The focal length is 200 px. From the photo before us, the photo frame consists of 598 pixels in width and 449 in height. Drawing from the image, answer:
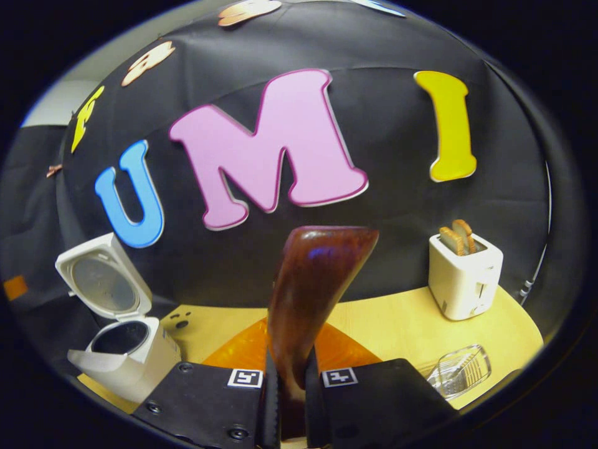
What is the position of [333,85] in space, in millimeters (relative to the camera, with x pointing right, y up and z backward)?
(71, 297, -285)

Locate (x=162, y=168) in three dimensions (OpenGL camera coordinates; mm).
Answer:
(-316, 154, -370)

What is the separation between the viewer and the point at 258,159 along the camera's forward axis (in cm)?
35.1

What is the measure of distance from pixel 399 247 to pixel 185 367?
48.4 cm

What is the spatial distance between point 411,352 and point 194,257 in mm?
588

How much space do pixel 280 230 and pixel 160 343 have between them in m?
0.398

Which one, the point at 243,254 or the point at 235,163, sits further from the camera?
the point at 243,254

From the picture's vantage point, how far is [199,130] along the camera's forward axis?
33.0 cm

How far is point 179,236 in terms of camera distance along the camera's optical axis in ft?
1.477

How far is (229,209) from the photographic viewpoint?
1.318ft

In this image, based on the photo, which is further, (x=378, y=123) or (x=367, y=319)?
(x=367, y=319)

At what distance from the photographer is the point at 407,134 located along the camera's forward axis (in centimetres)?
31.6

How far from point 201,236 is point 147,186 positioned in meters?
0.209

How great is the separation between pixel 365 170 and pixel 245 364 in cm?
37.6

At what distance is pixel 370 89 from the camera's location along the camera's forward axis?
0.281m

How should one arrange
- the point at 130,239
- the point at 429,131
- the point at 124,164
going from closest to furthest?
1. the point at 429,131
2. the point at 124,164
3. the point at 130,239

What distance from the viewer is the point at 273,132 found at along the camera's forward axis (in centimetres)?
32.9

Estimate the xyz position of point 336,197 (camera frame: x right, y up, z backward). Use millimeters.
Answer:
(71, 57, -374)

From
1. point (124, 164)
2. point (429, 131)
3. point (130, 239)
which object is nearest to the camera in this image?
point (429, 131)

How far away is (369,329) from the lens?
1.277ft

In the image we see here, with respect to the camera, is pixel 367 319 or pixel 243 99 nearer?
pixel 243 99

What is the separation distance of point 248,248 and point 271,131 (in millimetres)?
297

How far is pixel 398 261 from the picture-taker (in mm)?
456
